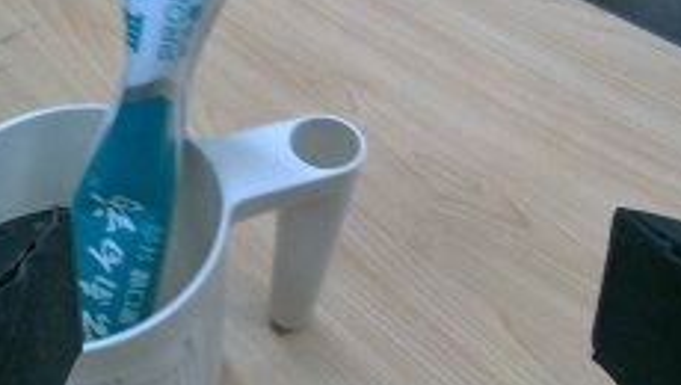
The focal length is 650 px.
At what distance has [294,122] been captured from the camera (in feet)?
0.592

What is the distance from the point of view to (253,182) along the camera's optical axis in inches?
6.49

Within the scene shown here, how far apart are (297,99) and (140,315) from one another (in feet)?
0.587

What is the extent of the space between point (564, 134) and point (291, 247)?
7.61 inches

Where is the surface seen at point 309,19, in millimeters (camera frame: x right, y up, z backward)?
(-19, 101, -375)

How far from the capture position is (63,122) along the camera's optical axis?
0.579 feet

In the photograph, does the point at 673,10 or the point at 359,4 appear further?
the point at 673,10

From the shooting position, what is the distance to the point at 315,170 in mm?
171

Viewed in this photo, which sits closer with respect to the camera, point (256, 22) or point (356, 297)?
point (356, 297)

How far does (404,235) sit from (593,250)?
0.084 m

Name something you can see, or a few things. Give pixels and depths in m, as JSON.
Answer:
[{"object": "cup", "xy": [146, 362], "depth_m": 0.148}, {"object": "tube", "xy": [167, 7], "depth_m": 0.125}]

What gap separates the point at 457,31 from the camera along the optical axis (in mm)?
385

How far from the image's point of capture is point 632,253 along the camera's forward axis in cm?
9.2

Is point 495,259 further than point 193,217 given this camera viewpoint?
Yes

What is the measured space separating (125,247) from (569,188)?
0.227m

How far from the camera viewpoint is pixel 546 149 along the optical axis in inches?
13.01

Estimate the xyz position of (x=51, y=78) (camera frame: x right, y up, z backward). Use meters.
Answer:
(-0.149, 0.059, -0.320)

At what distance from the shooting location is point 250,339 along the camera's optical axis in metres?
0.243
